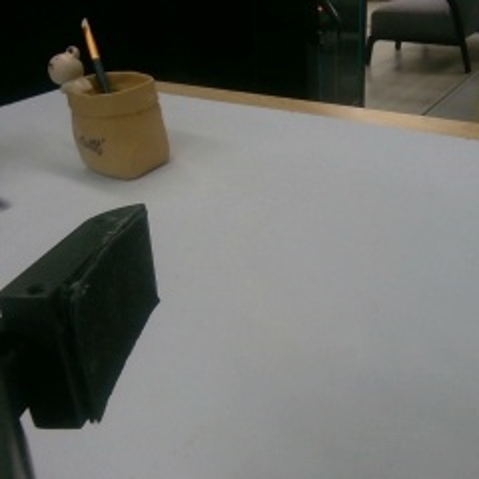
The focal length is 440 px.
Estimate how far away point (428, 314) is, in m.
0.228
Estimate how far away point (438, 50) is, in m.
3.707
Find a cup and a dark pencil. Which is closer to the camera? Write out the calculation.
Cup: pixel (116, 116), depth ~ 35.4 cm
Dark pencil: pixel (96, 60), depth ~ 39.1 cm
Depths: 35.4 < 39.1
Answer: cup
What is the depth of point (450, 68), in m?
3.203
